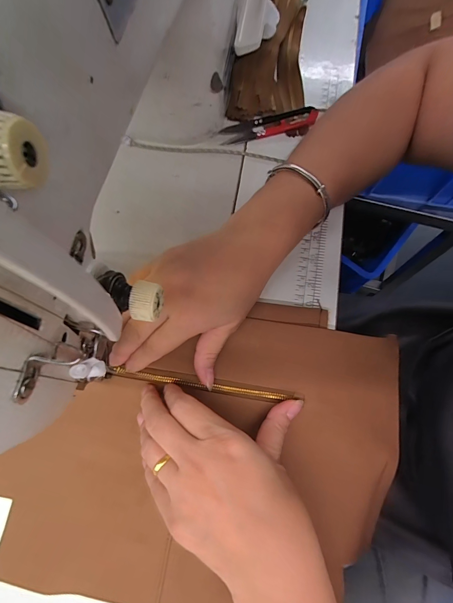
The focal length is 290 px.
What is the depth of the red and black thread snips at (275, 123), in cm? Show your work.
Edges: (217, 135), (321, 112)
Physical size: about 11.6 cm
Apparent size = sqrt((321 - 217)^2 + (135 - 112)^2) = 107 px
Depth = focal length * physical size / apparent size = 290 * 11.6 / 107 = 31.4 cm
